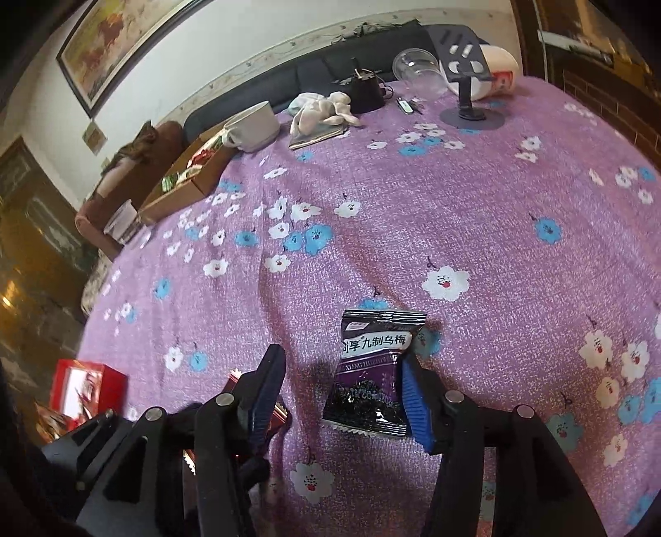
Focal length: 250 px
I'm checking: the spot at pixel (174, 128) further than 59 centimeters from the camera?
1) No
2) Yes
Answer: 2
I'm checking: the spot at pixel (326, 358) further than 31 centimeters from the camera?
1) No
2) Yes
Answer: 1
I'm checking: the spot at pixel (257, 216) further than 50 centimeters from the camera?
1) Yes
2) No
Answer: 2
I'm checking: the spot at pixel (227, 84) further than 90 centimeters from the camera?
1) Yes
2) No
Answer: 1
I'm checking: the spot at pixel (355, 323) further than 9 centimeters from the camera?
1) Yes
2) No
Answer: 1
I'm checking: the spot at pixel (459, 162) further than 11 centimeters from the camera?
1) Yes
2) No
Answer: 1
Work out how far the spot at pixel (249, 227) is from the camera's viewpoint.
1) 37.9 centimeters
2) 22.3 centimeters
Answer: 2
